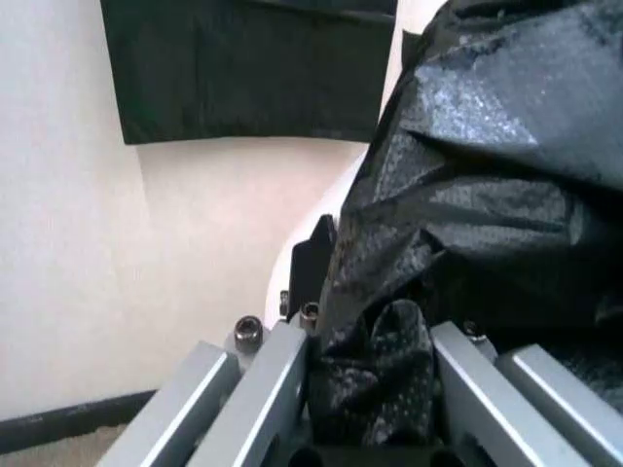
Does the gap between the lens and the spot at x=86, y=165 exceed 0.21 meters? Return a boolean.
Answer:
true
Now determine: the spot at x=404, y=377 or the spot at x=212, y=159, which is farther from the camera? Use a full sentence.
Answer:
Between the spot at x=404, y=377 and the spot at x=212, y=159, the greater distance from the camera belongs to the spot at x=212, y=159.
In this picture, how far from the camera is the spot at x=57, y=298? Use a full sentence.
Answer:
The distance between the lens and the spot at x=57, y=298 is 0.435 meters.
ok so the spot at x=189, y=255 and the spot at x=552, y=379, which one is further away from the camera in this shot
Use a full sentence.
Answer:
Of the spot at x=189, y=255 and the spot at x=552, y=379, the camera is farther from the spot at x=189, y=255.
Please estimate how far the spot at x=404, y=377 lies from the spot at x=212, y=159. Use a full sentence.
Answer:
Going straight from the spot at x=404, y=377 to the spot at x=212, y=159 covers 0.382 meters.
Estimate the distance between the camera and the spot at x=226, y=28. Answer in a sentence.
Answer:
The distance from the camera to the spot at x=226, y=28 comes out to 0.330 meters.
So how far is the spot at x=226, y=28 from the spot at x=189, y=255? Use a full sentence.
Answer:
The distance from the spot at x=226, y=28 to the spot at x=189, y=255 is 0.247 meters.
